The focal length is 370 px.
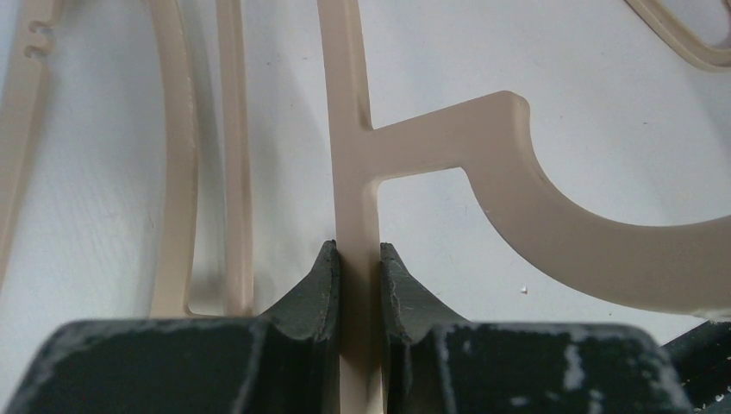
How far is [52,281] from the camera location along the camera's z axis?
7.71 inches

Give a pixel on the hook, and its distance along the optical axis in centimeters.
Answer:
[535,198], 8.9 centimeters

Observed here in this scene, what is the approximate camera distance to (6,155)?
0.20 meters

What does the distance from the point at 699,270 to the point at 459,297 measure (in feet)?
0.53

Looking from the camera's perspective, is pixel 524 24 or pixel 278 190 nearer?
pixel 278 190

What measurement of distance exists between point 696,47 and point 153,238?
1.316 feet

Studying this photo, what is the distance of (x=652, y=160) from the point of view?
26.1 centimetres

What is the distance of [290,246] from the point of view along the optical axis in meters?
0.22

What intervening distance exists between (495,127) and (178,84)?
0.625 ft

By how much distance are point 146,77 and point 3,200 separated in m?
0.10

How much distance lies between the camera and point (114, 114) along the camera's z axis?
21.3 centimetres

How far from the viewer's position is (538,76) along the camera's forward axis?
0.26 m

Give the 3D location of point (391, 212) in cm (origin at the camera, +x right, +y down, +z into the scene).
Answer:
(1.5, 0.2, 22.8)

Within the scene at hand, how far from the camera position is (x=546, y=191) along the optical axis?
8.8cm

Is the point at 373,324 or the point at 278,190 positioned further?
the point at 278,190

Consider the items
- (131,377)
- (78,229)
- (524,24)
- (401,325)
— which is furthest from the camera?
(524,24)

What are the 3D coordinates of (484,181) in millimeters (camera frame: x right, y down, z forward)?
(31, -7, 97)

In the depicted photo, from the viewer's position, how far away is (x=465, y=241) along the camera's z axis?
23.3cm
